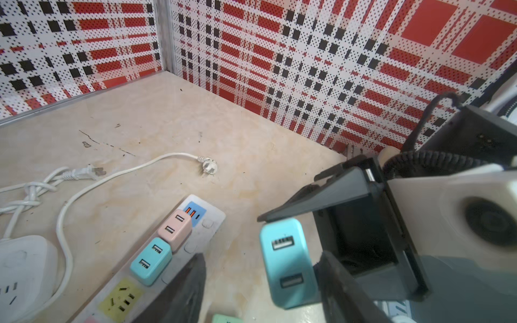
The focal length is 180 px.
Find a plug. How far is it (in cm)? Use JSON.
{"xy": [288, 263], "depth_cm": 9.8}
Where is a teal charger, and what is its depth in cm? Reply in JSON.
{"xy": [151, 260], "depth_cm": 21.5}
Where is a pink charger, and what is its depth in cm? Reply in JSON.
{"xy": [174, 229], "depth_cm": 24.2}
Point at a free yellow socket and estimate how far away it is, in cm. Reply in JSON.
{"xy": [121, 299], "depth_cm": 22.0}
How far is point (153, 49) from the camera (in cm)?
65.0
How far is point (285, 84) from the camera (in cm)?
60.0
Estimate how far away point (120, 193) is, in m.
0.34
